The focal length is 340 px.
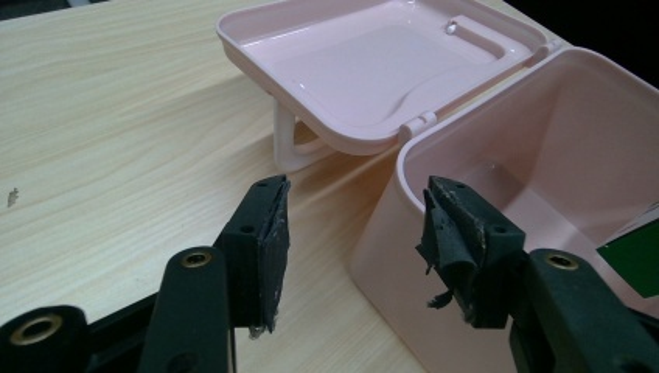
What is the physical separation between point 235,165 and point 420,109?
16.3 cm

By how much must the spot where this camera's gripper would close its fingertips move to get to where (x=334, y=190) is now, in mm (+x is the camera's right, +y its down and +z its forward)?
(-5, -4, 179)

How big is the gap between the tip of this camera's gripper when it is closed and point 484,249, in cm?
4.6

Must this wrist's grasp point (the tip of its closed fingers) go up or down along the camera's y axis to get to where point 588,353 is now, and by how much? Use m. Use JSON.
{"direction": "down", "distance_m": 0.017}

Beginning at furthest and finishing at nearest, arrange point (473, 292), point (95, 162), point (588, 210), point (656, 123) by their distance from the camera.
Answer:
point (588, 210) > point (95, 162) > point (656, 123) > point (473, 292)

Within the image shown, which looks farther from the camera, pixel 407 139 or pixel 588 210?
pixel 588 210

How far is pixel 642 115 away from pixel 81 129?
435mm

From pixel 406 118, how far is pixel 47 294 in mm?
249

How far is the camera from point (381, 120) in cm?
20.8

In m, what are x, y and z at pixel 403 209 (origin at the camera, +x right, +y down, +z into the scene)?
(0.034, 0.010, 0.156)

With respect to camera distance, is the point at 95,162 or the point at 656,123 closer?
the point at 656,123

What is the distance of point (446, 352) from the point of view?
0.191 meters

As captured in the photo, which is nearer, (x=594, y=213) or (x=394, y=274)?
(x=394, y=274)

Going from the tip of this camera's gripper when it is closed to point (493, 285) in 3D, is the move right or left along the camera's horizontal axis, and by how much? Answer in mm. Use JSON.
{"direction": "right", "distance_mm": 28}

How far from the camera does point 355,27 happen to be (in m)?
0.278

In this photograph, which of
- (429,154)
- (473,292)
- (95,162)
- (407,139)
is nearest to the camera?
(473,292)

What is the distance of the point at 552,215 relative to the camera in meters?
0.313

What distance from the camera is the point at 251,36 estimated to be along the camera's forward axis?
243 millimetres

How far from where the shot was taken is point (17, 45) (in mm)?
324

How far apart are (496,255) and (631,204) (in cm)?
27.7

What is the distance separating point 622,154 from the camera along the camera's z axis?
0.256 m

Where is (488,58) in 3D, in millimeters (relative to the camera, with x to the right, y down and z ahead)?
(128, -103, 270)

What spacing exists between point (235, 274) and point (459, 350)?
0.504 ft

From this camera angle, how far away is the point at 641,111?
237mm

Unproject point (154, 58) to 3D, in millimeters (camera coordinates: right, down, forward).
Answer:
(-181, -133, 346)

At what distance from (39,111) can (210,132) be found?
144mm

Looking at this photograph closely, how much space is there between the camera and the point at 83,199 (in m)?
0.251
